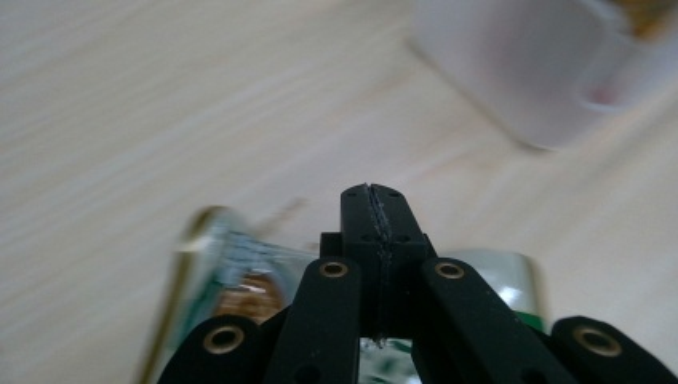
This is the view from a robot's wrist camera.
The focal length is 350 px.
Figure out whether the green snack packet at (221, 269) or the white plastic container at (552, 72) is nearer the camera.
green snack packet
